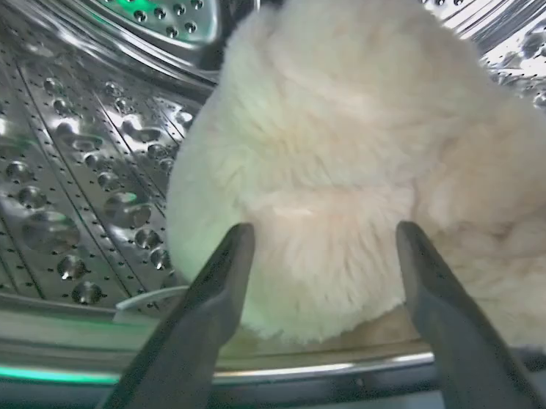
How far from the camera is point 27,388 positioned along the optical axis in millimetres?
89

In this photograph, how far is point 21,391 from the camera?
0.089m

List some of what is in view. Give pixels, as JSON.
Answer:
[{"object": "steel drum", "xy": [13, 139]}, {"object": "plush toy", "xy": [381, 155]}]

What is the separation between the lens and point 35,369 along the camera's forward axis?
91 millimetres

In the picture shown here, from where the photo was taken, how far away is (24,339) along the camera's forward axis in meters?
0.094
